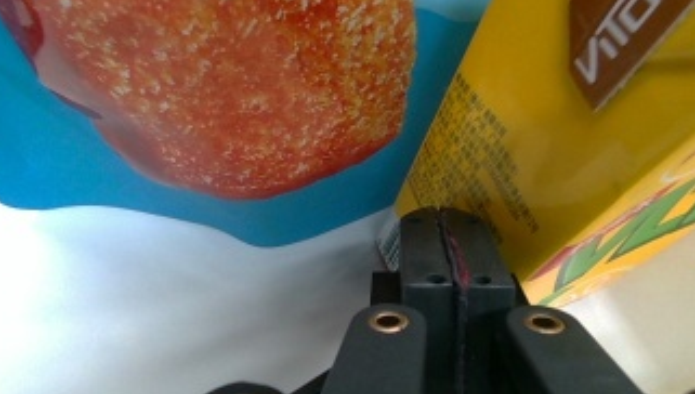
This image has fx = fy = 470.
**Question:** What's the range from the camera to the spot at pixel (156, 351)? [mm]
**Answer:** About 119 mm from the camera.

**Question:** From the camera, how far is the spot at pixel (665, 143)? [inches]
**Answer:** 2.3 in, roughly.

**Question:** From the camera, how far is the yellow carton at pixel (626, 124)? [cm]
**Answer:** Close to 6.1 cm.

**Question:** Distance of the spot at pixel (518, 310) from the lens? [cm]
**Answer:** Maybe 7.0 cm.

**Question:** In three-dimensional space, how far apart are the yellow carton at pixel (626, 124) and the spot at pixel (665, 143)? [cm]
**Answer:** Looks like 0.6 cm.

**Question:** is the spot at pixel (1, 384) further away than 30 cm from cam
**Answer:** no

